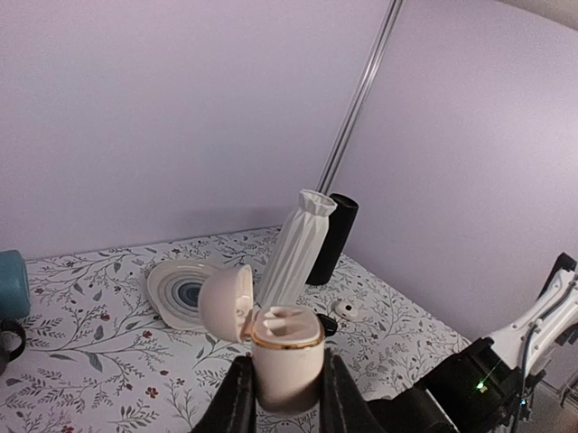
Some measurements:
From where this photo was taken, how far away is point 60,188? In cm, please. I'd estimate 42.9 cm.
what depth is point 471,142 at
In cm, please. Close to 72.4 cm.
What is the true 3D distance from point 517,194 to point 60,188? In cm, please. 101.8 cm or so.
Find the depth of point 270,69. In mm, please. Roughly 641 mm from the viewpoint.
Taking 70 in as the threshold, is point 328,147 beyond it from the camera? No
